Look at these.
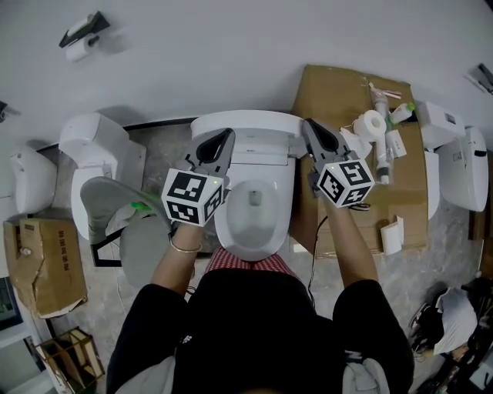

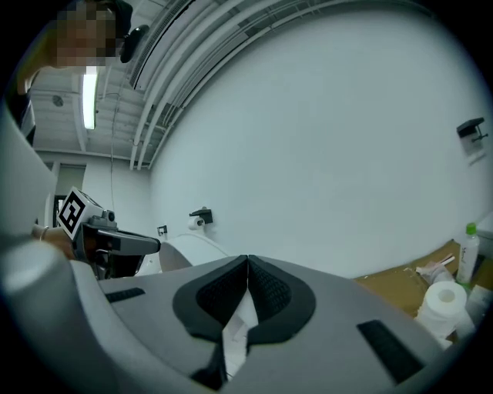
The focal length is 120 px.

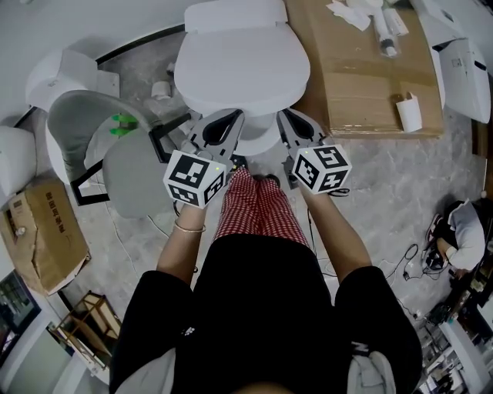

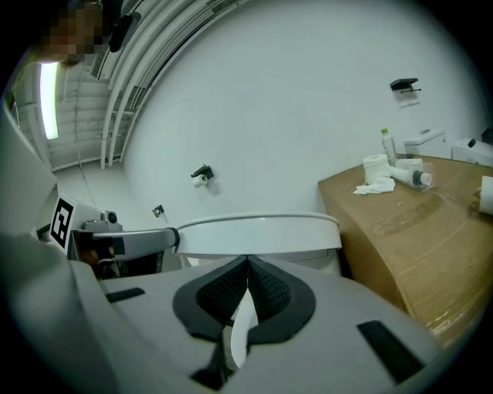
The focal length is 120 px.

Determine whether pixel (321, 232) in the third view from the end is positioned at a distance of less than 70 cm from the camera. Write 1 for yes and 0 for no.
1
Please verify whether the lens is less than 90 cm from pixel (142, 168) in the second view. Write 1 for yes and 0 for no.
0
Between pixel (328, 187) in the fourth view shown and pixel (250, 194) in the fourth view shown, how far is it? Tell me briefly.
Close to 53.7 cm.
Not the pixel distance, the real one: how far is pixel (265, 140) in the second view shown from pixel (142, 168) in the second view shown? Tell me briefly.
About 302.3 cm, straight-line.
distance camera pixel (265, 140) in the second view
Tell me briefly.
Close to 56.9 cm.
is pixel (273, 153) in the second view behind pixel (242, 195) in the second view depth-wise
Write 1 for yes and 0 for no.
0
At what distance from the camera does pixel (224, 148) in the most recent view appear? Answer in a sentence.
It's roughly 84.9 cm from the lens.
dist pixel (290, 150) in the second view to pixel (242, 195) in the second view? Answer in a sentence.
It's about 33.9 cm.
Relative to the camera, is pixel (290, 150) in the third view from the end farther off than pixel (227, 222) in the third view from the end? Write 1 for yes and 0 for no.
0
